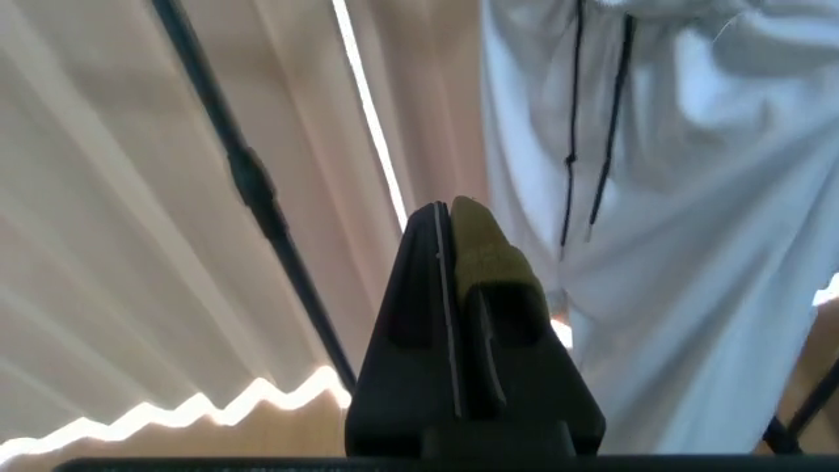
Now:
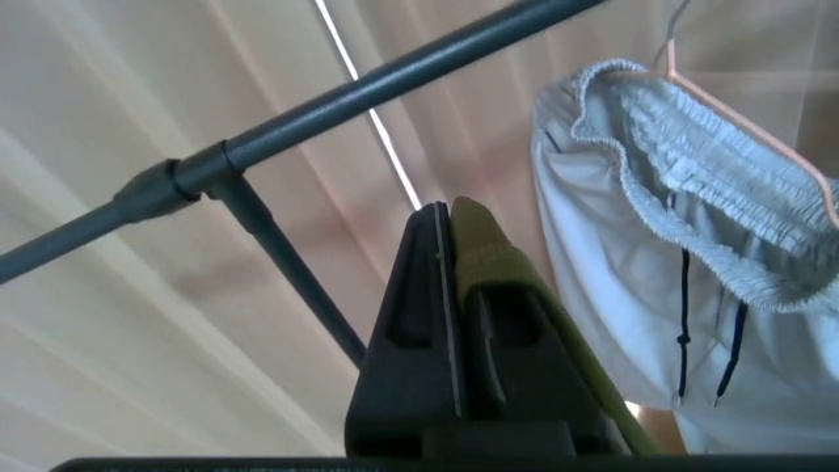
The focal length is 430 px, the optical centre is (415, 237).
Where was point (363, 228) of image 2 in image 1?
[297, 77]
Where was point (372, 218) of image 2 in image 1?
[308, 66]
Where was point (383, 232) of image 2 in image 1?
[317, 86]
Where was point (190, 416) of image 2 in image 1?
[84, 254]
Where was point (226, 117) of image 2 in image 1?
out of view
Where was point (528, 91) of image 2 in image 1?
out of view
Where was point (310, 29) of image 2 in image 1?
out of view
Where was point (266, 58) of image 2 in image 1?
out of view
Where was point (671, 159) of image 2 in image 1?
out of view
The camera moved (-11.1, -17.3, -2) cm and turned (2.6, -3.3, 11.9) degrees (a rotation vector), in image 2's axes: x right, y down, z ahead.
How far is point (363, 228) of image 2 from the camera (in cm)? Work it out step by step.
Match in image 1: (297, 77)
Lens distortion: small
With the camera's turn undone = (297, 77) rotated by (-2.6, 3.3, -11.9) degrees = (297, 125)
Parallax in y = 125 - 228 = -103 px
Pixels from centre = 125 - 237 = -112 px
Depth = (focal length * move down - pixels from centre * move ahead) / parallax = (430 * (-17.3) - (-112) * (-2)) / (-103) = (-7439 - 224) / (-103) = -7663 / (-103) = 74.4 cm
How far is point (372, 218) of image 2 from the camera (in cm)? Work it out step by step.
Match in image 1: (308, 66)
Lens distortion: small
With the camera's turn undone = (308, 66) rotated by (-2.6, 3.3, -11.9) degrees = (305, 113)
Parallax in y = 113 - 218 = -105 px
Pixels from centre = 113 - 237 = -124 px
Depth = (focal length * move down - pixels from centre * move ahead) / parallax = (430 * (-17.3) - (-124) * (-2)) / (-105) = (-7439 - 248) / (-105) = -7687 / (-105) = 73.2 cm
